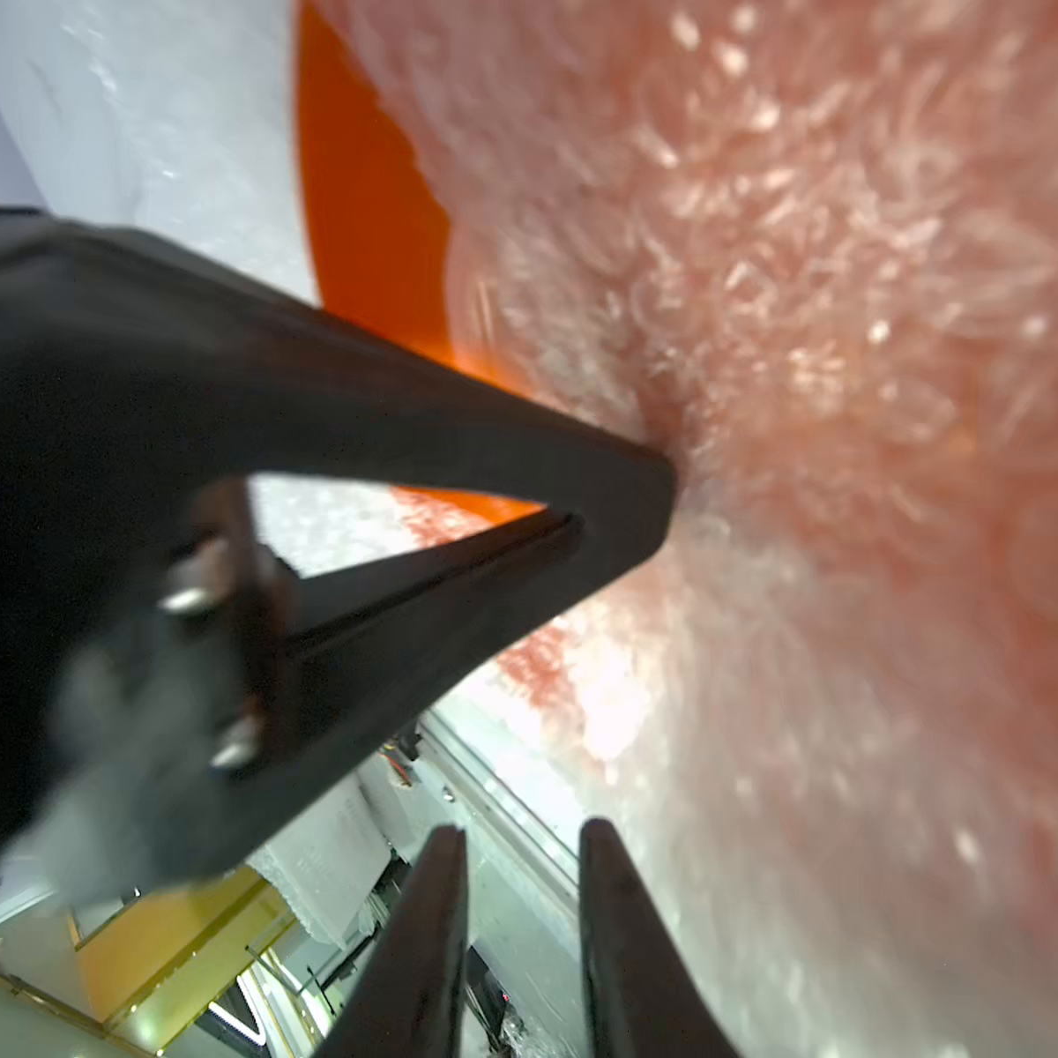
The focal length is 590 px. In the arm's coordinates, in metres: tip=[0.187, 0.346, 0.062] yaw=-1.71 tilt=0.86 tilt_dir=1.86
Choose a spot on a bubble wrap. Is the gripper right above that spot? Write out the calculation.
Bubble wrap: at (951, 262)
Spot straight below the gripper: (681, 686)
Offset right in the picture ~ 0.010 m
Offset up in the picture ~ 0.080 m
Picture right, in the arm's axes = (cos(yaw), sin(yaw)) = (cos(-1.71), sin(-1.71)) = (-0.139, -0.990)
Picture up, in the arm's axes = (-sin(yaw), cos(yaw)) = (0.990, -0.139)
Move = offset right * picture right + offset up * picture up = 0.010 * (-0.139, -0.990) + 0.080 * (0.990, -0.139) = (0.078, -0.021) m
Target = tip + move = (0.187, 0.346) + (0.078, -0.021) = (0.265, 0.325) m
Distance to move = sqrt(0.078**2 + (-0.021)**2) = 0.081 m
Lined up (within 0.02 m)? 0.081 >= 0.02, so no
